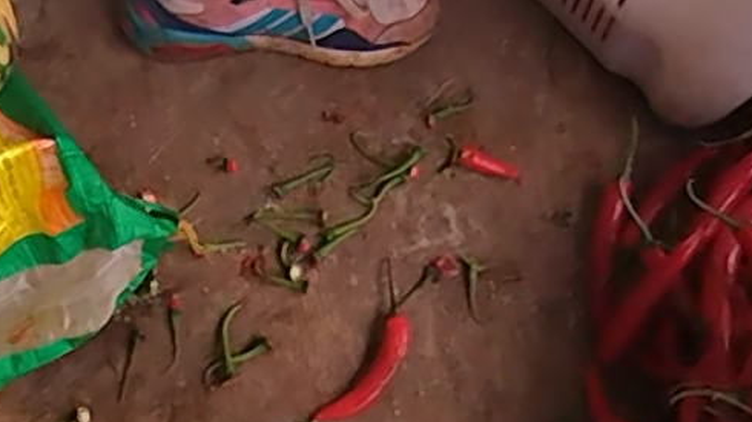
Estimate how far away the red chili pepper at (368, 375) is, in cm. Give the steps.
Edge pixels: (402, 313), (318, 421)
Actual size ≈ 9.1 cm
Size in the image = sqrt((402 - 318)^2 + (421 - 313)^2) = 137 px
Focal length ≈ 860 px
Distance from the camera = focal length * actual size / size in the image = 860 * 9.1 / 137 = 57.1 cm
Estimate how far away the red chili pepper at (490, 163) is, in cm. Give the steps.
Edge pixels: (455, 152), (518, 178)
Actual size ≈ 5.1 cm
Size in the image = sqrt((518 - 455)^2 + (178 - 152)^2) = 68 px
Distance from the camera = focal length * actual size / size in the image = 860 * 5.1 / 68 = 64.5 cm
